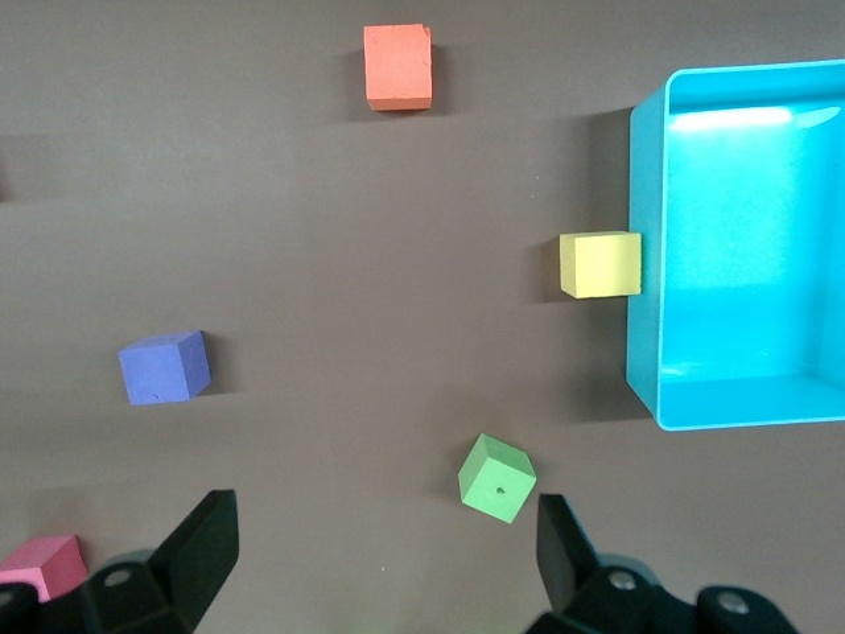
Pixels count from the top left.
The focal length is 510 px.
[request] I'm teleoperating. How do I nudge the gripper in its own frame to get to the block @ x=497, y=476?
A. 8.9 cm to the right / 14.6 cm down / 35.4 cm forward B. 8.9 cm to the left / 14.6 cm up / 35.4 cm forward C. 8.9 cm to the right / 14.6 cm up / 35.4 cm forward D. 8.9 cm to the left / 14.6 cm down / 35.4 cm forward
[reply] A
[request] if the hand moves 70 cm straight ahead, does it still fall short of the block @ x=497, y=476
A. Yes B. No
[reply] B
